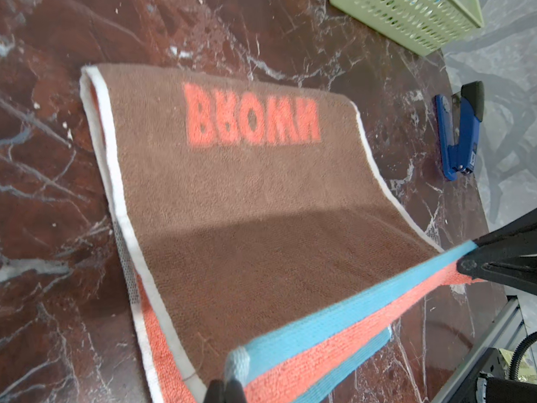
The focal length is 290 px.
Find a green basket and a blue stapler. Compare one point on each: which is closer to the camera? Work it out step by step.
Green basket: pixel (406, 7), depth: about 37.7 cm
Blue stapler: pixel (466, 102), depth: about 47.6 cm
Comparison: 37.7 < 47.6
Answer: green basket
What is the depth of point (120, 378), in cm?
16.0
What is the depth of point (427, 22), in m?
0.415
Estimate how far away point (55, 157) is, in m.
0.160
